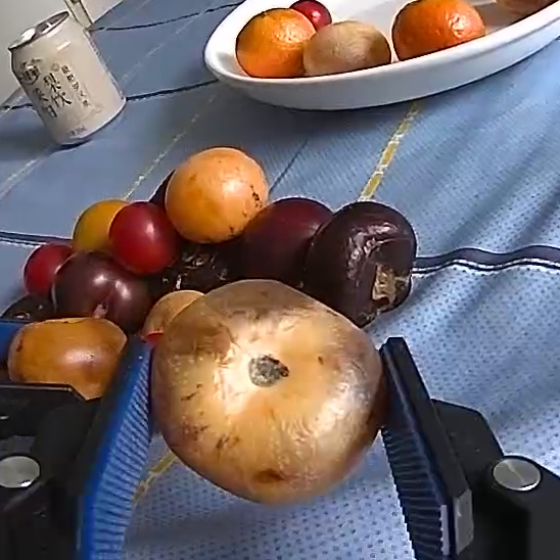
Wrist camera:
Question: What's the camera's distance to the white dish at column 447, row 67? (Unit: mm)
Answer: Roughly 262 mm.

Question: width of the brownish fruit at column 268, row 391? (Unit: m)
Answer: Roughly 0.043 m.

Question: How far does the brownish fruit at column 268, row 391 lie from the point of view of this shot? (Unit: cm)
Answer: Roughly 10.6 cm.

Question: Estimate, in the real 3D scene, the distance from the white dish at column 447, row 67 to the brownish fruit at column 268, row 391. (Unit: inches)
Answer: Roughly 7.7 in.

